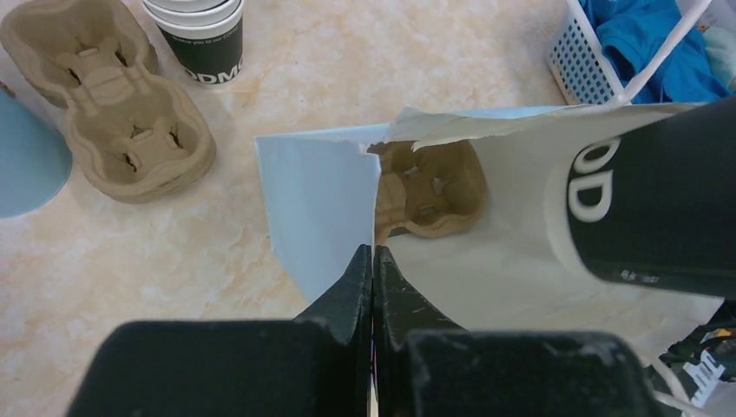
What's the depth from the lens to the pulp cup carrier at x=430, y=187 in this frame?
About 0.320m.
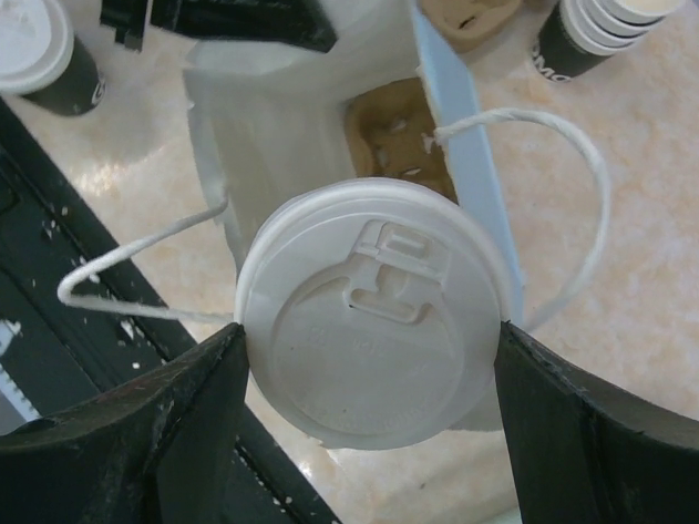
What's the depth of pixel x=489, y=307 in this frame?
About 0.138m.
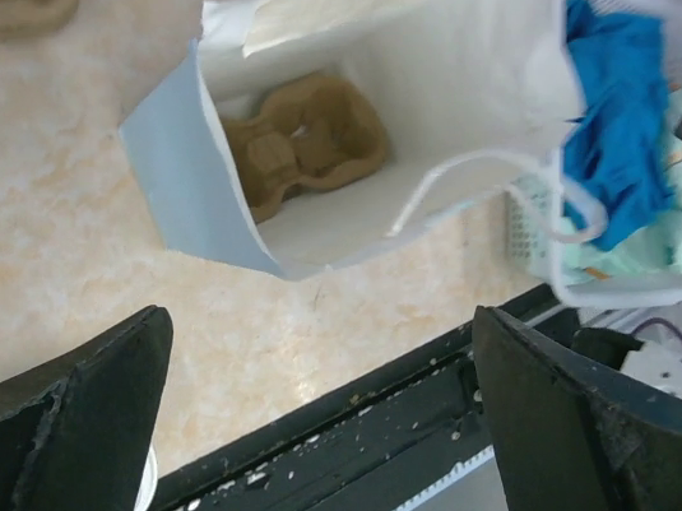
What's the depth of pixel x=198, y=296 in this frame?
About 0.491m.
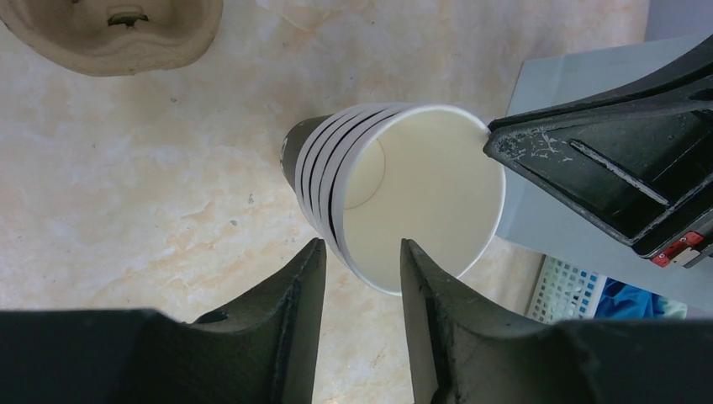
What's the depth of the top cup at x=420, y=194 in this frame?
About 0.237m.
